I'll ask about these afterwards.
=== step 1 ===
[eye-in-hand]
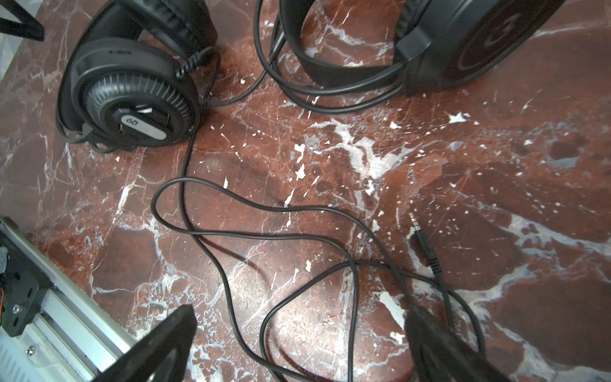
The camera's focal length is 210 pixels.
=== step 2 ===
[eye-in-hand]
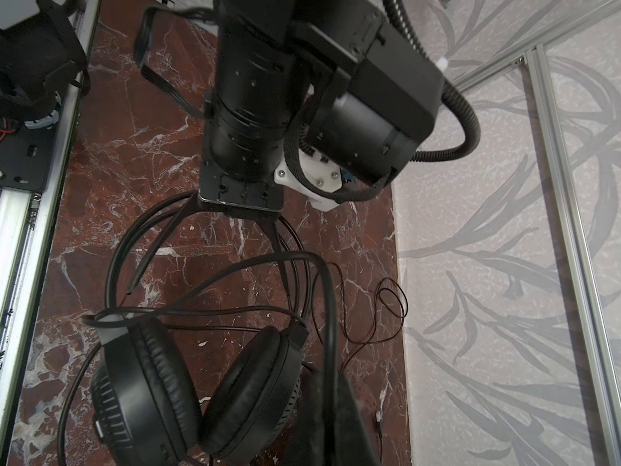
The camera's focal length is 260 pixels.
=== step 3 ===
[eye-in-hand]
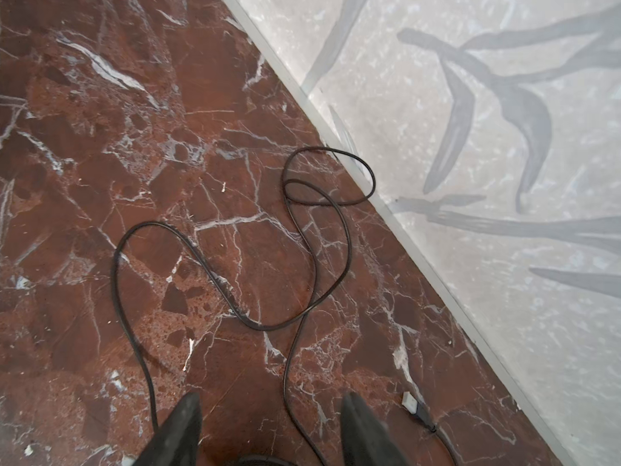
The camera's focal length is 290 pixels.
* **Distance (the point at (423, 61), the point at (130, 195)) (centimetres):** 32.7
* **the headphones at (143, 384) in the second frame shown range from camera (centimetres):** 17.6
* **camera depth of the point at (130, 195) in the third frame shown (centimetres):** 27.1
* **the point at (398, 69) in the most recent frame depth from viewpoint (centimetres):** 34.0
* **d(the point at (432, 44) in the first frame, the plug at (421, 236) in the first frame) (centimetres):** 12.4
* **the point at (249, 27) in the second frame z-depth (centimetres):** 13.1
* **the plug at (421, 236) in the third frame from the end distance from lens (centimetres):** 16.8
